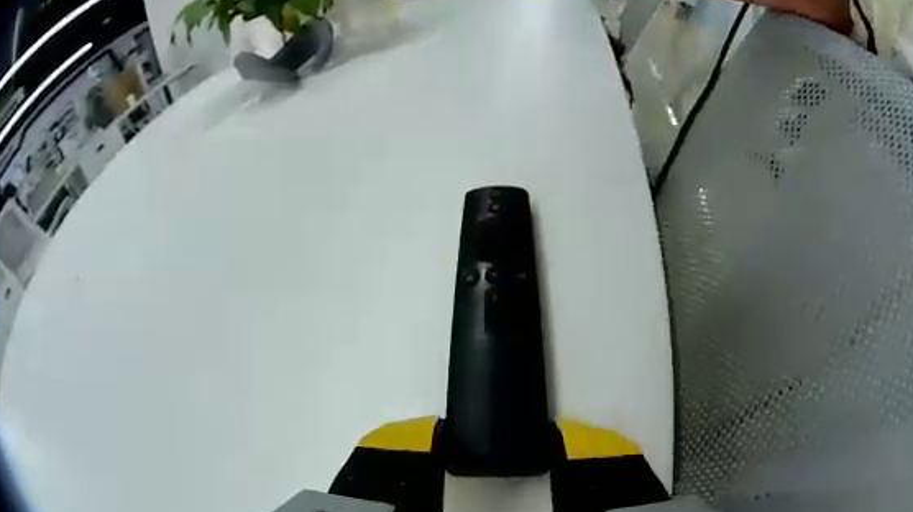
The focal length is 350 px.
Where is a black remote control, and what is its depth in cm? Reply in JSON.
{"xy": [496, 432], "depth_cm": 10.2}
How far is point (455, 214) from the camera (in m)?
0.211
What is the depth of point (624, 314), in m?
0.159
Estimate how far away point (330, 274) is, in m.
0.182
